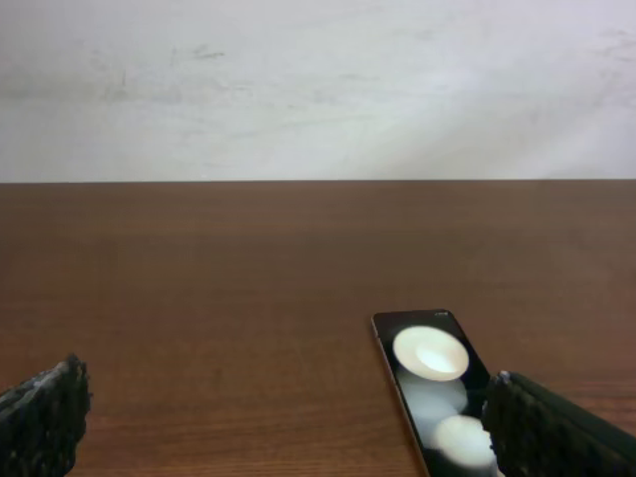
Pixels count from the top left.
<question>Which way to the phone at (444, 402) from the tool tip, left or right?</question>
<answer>Right</answer>
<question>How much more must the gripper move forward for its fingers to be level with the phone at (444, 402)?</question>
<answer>14.0cm</answer>
